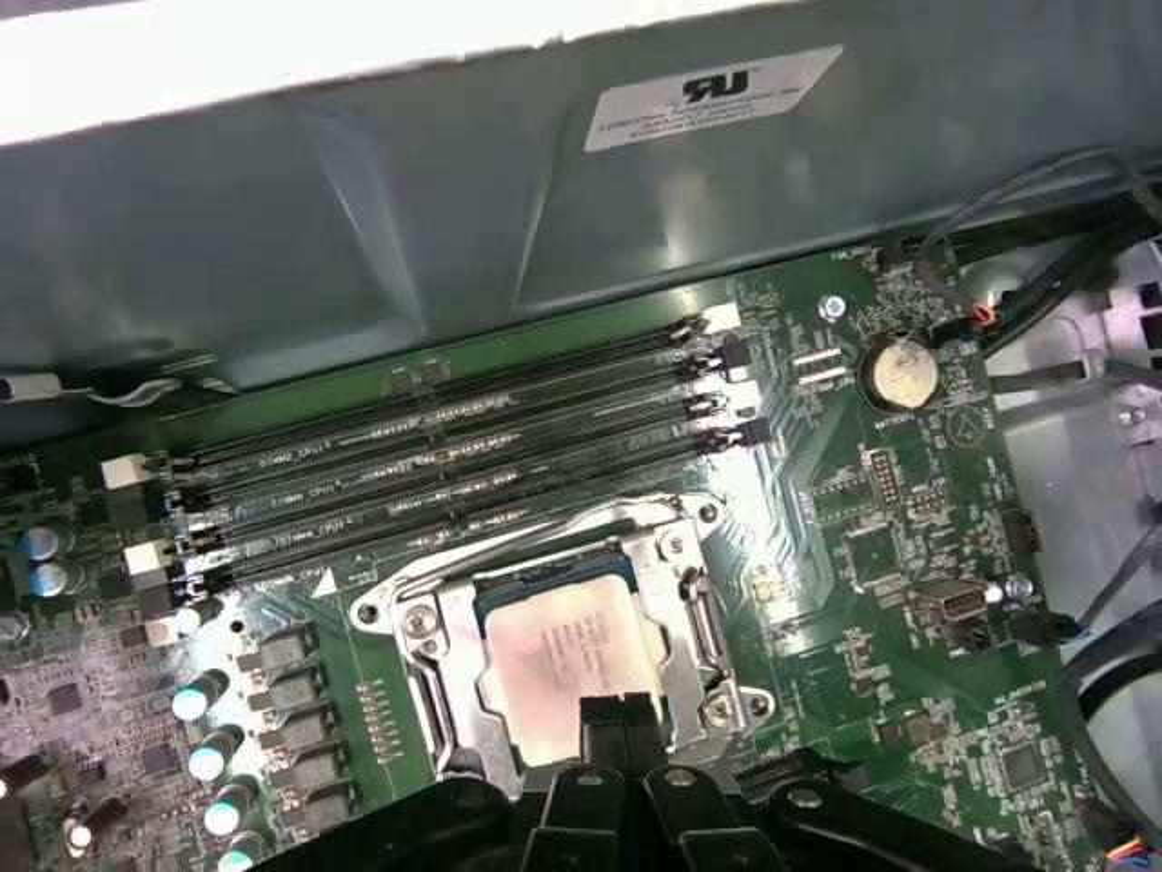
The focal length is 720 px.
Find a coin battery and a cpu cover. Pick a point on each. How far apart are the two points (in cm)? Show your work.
Coin battery: at (892, 373), depth: about 20.3 cm
Cpu cover: at (433, 687), depth: about 18.3 cm
Gap across the image: about 15.0 cm
Depth gap = 20.3 - 18.3 = 2.0 cm
Total distance = sqrt(gap across the image^2 + depth gap^2) = sqrt(15.0^2 + 2.0^2) = 15.1 cm
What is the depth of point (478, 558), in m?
0.188
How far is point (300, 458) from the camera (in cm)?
18.3
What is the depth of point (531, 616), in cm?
18.4
